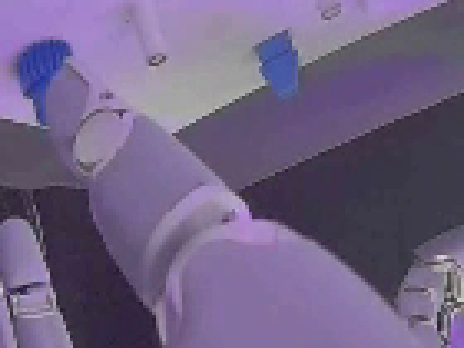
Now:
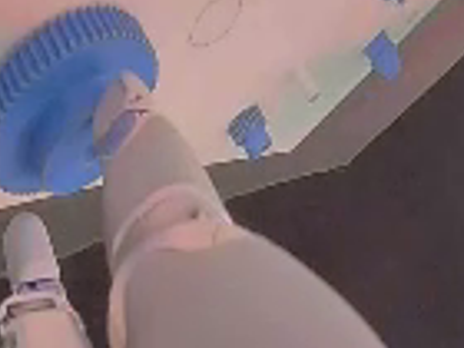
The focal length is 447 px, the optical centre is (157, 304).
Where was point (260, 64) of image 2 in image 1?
out of view
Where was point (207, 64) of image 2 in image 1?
out of view
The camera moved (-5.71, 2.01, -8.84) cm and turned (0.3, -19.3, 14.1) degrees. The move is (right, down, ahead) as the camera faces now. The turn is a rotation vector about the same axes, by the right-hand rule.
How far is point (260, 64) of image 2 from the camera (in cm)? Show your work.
Same point in image 1: out of view, so can't triangulate
Depth ~ 21.1 cm
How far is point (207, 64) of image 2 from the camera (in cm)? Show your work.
Same point in image 1: out of view, so can't triangulate
Depth ~ 18.1 cm
